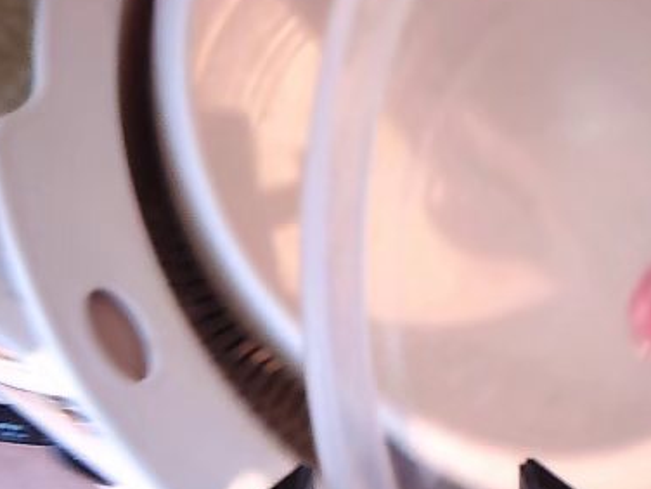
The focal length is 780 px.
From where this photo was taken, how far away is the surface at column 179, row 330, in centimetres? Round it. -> 16 cm.
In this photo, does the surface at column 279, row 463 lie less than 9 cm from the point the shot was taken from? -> No.
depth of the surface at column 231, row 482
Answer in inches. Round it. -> 6 in.
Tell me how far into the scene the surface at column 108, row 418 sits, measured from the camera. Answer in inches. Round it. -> 6 in.
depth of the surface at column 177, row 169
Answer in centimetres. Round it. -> 17 cm.
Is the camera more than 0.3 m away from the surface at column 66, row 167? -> No.
